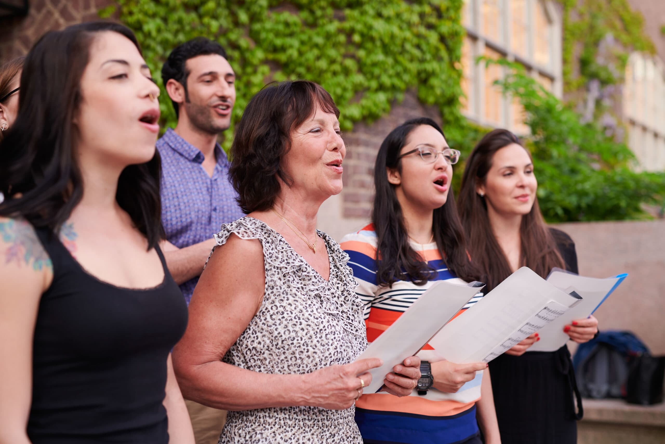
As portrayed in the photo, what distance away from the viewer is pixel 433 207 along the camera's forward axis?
2.49 meters

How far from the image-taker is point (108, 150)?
4.03 ft

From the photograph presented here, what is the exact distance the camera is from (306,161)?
6.04ft

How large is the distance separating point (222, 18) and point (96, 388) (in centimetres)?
433

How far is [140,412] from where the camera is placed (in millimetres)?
1255

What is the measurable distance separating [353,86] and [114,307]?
4.74 metres

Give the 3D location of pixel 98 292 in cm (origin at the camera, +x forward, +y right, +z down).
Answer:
(115, -46, 14)

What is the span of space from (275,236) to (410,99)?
486cm

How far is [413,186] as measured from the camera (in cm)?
248

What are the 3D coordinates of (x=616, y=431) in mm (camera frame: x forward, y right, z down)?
(4477, 2176, 1605)

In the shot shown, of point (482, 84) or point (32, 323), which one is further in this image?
point (482, 84)

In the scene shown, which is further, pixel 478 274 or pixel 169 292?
pixel 478 274

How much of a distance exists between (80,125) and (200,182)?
4.67 ft

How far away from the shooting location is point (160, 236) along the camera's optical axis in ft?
4.92

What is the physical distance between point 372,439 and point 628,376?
131 inches

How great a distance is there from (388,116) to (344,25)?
0.99 meters

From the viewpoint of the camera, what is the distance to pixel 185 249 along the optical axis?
7.50 feet

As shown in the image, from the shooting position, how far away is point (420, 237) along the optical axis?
249cm

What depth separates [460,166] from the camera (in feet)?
22.8

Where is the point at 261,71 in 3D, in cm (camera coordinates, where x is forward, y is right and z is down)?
(509, -62, -131)

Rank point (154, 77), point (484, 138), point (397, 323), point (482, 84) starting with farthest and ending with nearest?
point (482, 84), point (154, 77), point (484, 138), point (397, 323)

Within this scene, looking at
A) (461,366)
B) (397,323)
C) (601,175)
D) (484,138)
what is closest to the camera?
(397,323)
